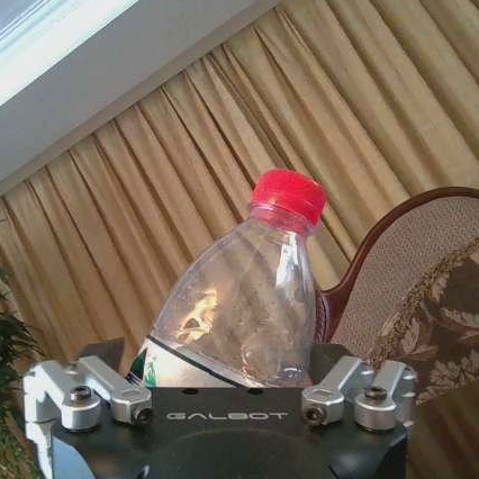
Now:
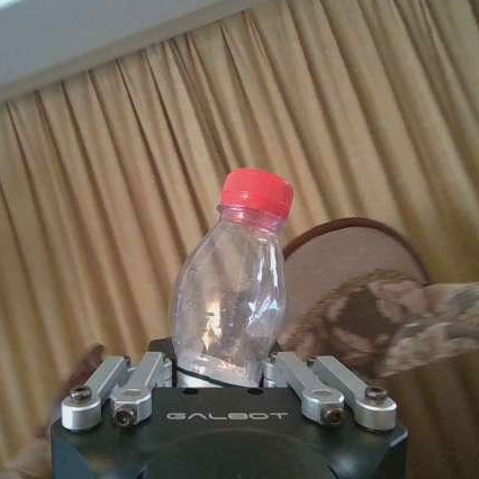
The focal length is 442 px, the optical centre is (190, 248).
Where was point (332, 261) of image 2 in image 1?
[422, 239]
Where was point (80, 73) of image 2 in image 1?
[129, 108]
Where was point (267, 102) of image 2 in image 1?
[316, 91]
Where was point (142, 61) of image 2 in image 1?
[185, 81]
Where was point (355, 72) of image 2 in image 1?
[405, 37]
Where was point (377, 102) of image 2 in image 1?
[435, 62]
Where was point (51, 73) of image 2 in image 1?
[103, 114]
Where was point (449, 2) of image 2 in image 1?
out of view
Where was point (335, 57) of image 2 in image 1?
[380, 28]
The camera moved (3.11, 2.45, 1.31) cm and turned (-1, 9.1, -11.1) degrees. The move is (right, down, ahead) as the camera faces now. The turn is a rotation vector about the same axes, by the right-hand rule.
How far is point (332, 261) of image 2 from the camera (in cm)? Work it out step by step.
Match in image 1: (422, 239)
Lens distortion: small
With the camera's turn undone = (422, 239) rotated by (1, -9.1, 11.1) degrees = (337, 268)
Disparity in y = 268 - 261 = 7 px, too small to triangulate
Estimated depth ≈ 167.6 cm
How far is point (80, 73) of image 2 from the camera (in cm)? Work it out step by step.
Match in image 1: (129, 108)
Lens distortion: small
With the camera's turn undone = (129, 108) rotated by (1, -9.1, 11.1) degrees = (86, 79)
Disparity in x = 86 - 80 = 6 px, too small to triangulate
Estimated depth ≈ 242.9 cm
